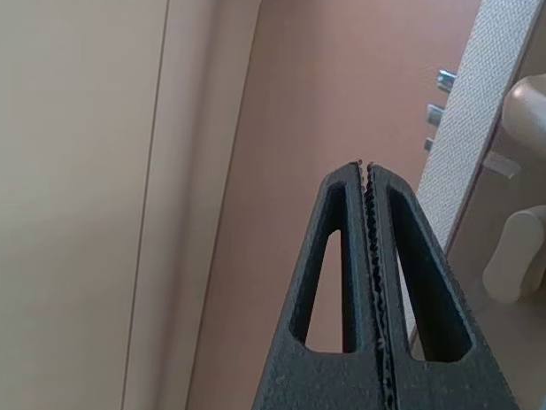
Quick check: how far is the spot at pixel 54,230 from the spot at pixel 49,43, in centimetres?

approx. 15.8 cm

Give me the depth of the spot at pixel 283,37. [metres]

approx. 0.513 m

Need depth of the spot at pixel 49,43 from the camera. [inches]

approx. 17.0 in

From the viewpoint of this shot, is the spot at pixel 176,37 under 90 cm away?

yes

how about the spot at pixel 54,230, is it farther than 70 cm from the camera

no

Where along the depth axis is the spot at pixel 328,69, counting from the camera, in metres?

approx. 0.460 m

